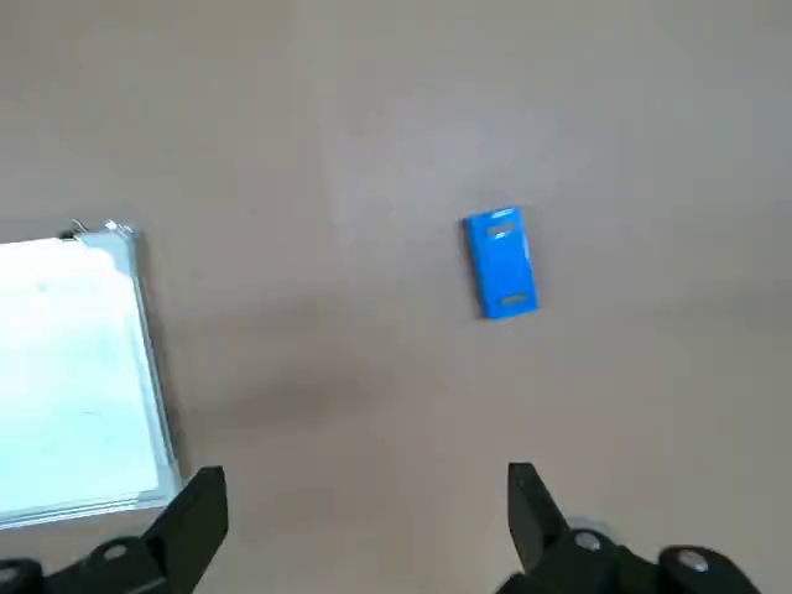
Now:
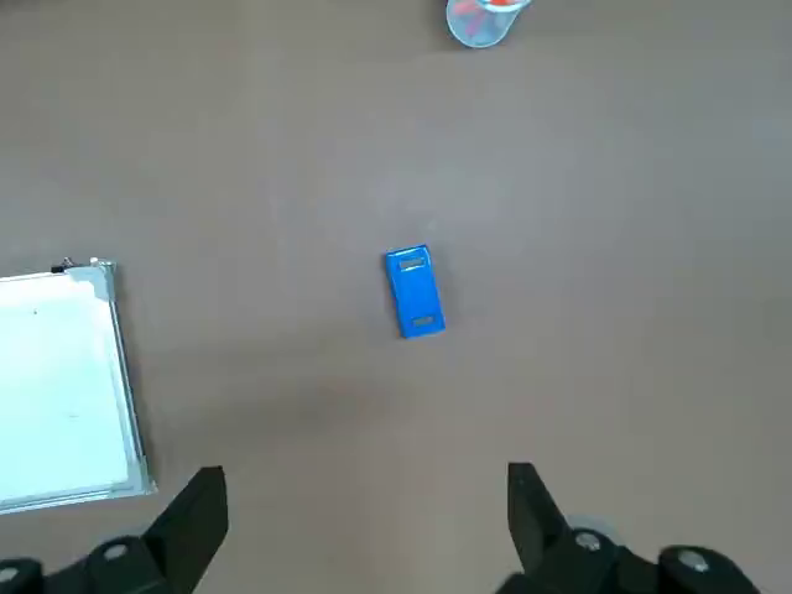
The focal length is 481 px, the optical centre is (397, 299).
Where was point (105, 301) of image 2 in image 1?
[127, 273]
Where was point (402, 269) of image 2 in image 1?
[491, 236]
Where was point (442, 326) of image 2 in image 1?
[535, 306]
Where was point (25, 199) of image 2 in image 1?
[25, 147]
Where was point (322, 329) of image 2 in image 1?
[388, 308]
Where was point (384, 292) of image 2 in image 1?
[463, 264]
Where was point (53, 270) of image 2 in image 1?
[61, 236]
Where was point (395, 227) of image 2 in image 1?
[478, 184]
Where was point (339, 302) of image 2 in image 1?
[409, 276]
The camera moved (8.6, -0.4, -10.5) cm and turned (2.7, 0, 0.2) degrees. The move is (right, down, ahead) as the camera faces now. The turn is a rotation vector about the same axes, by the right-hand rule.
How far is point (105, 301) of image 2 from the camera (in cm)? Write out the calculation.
Match in image 1: (127, 273)
Lens distortion: small
With the camera's turn undone = (127, 273) rotated by (-2.7, 0, -0.2) degrees = (127, 297)
Shift in x = 127 - 105 = 22 px
Pixels from centre = 127 - 397 = -270 px
Depth = (focal length * move right - pixels from centre * move ahead) / shift = (481 * 8.6 - (-270) * (-10.5)) / 22 = (4136.6 - 2835) / 22 = 1301.6 / 22 = 59.2 cm
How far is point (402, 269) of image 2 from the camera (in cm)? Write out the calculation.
Match in image 1: (491, 236)
Lens distortion: small
With the camera's turn undone = (491, 236) rotated by (-2.7, 0, -0.2) degrees = (490, 259)
Shift in x = 490 - 402 = 88 px
Pixels from centre = 490 - 397 = 93 px
Depth = (focal length * move right - pixels from centre * move ahead) / shift = (481 * 8.6 - 93 * (-10.5)) / 88 = (4136.6 - (-976.5)) / 88 = 5113.1 / 88 = 58.1 cm
